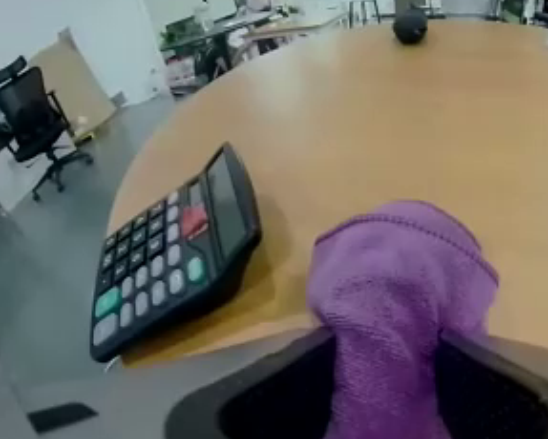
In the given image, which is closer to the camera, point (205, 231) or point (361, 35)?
point (205, 231)

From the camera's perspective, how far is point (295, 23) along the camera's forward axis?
9.096 feet

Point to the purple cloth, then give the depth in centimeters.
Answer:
(386,346), 9.4 centimeters

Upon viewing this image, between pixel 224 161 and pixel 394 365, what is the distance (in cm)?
18.4

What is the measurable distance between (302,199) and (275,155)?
80mm

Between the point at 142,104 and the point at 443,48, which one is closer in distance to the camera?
the point at 443,48

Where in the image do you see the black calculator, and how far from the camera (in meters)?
[178,249], 0.200 meters

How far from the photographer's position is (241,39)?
311.7 cm

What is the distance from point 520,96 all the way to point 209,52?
3396 millimetres

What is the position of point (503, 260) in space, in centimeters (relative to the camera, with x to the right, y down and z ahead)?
(12.8, 2.8, 13.0)

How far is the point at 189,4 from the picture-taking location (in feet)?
15.517

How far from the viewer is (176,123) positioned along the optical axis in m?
0.447

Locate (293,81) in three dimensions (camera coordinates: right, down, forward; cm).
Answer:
(2.0, -22.1, 44.3)

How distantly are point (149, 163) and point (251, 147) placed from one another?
0.462 ft

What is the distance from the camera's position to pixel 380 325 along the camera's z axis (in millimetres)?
96

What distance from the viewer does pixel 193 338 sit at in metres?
0.178

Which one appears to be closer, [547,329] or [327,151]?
[547,329]

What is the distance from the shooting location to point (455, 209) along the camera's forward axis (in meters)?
0.168

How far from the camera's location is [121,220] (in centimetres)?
29.8
